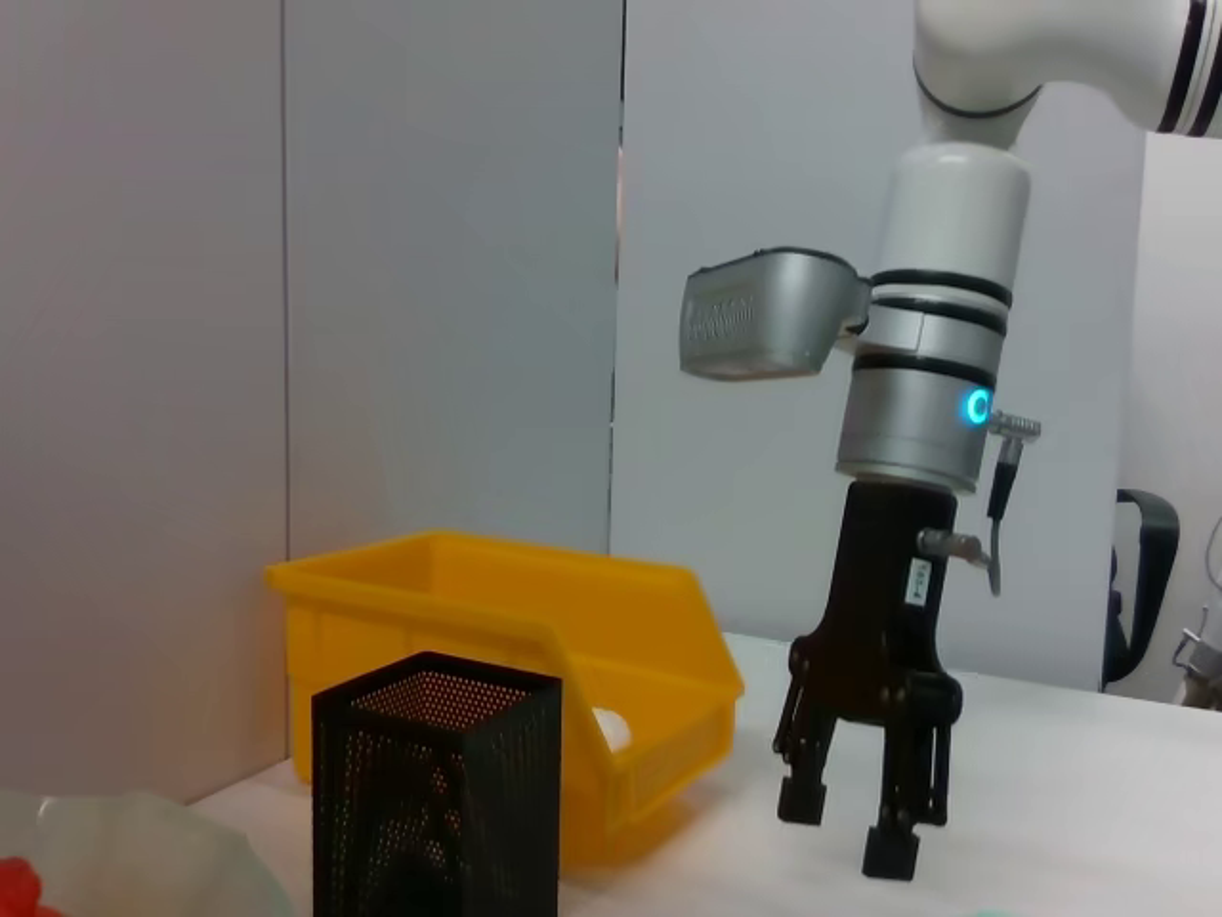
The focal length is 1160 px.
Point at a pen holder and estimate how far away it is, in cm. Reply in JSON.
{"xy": [436, 784], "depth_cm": 42.2}
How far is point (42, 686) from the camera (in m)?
0.519
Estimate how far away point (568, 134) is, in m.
0.890
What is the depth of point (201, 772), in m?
0.609
